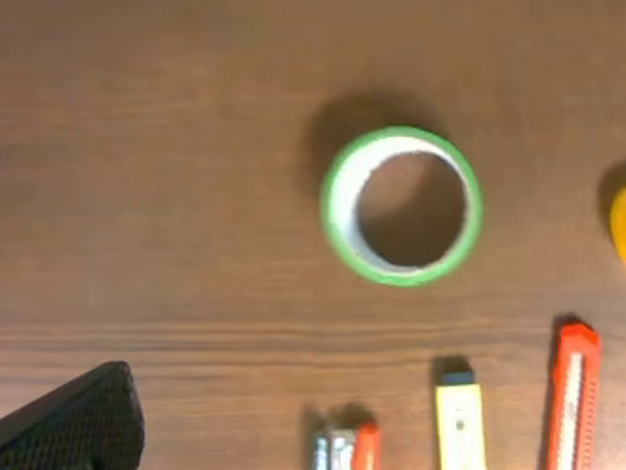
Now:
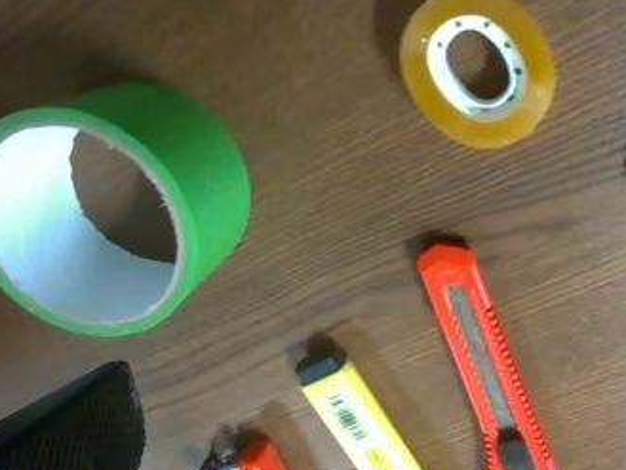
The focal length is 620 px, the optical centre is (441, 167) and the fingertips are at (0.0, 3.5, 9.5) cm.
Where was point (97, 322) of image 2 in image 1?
[371, 267]
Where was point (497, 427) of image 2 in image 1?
out of view
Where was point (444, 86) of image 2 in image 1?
out of view
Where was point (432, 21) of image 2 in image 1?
out of view
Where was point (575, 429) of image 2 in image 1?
out of view
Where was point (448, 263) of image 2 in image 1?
[582, 338]
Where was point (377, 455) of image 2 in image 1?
[465, 468]
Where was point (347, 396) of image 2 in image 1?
[468, 409]
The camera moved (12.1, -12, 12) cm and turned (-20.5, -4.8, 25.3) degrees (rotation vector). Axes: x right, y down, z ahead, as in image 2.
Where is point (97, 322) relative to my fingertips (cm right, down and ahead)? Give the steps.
In image 1: (371, 267)
Lens distortion: small
With the camera's turn undone = (371, 267) rotated by (20.5, 4.8, -25.3) degrees = (423, 59)
Shift in x = 423 - 97 = 326 px
Pixels from centre = 423 - 441 = -18 px
Depth = (focal length * move right - pixels from centre * move ahead) / shift = (620 * 12.1 - (-18) * 12) / 326 = (7502 - (-216)) / 326 = 7718 / 326 = 23.7 cm
Right of the camera: about -13.3 cm
Down from the camera: about 6.0 cm
Offset = (right, down, depth) - fingertips = (-13.3, 6.0, 23.7) - (0.0, 3.5, 9.5) = (-13.3, 2.5, 14.2) cm
If I closed now, would that point be between the fingertips? no
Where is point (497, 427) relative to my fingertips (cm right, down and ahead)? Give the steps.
In image 1: out of view, so can't triangulate
Depth by eye: about 27.9 cm
Right of the camera = (x - centre x) * depth / focal length = (497 - 441) * 27.9 / 620 = 2.5 cm
Down from the camera = (y - centre y) * depth / focal length = (427 - 167) * 27.9 / 620 = 11.7 cm
Offset = (right, down, depth) - fingertips = (2.5, 11.7, 27.9) - (0.0, 3.5, 9.5) = (2.5, 8.2, 18.4) cm
If I closed now, would that point be between the fingertips? no
